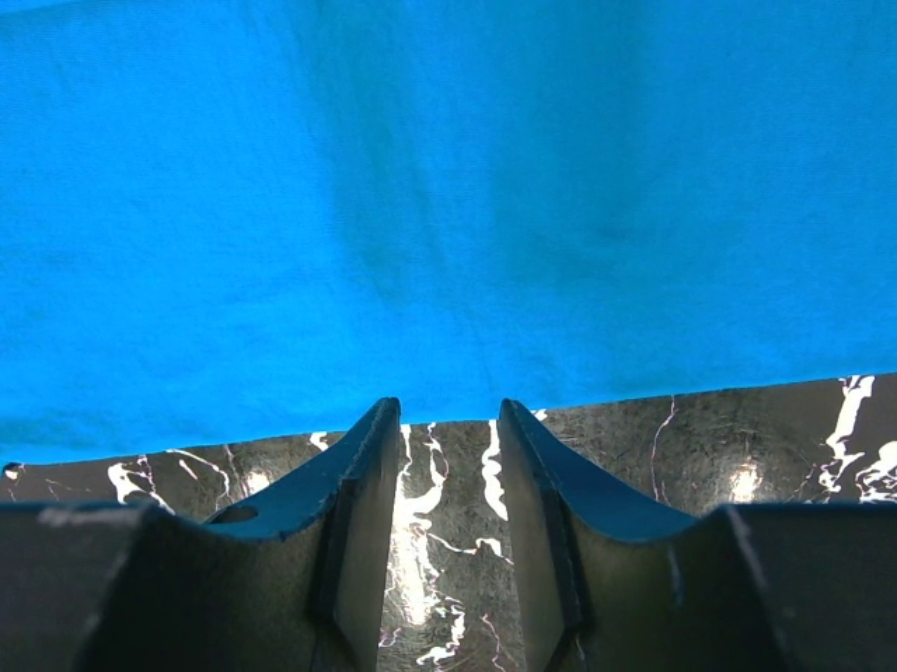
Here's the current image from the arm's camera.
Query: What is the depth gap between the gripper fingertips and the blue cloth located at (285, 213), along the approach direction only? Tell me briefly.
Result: Roughly 5.8 centimeters ahead of the tips.
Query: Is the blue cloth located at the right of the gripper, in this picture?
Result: No
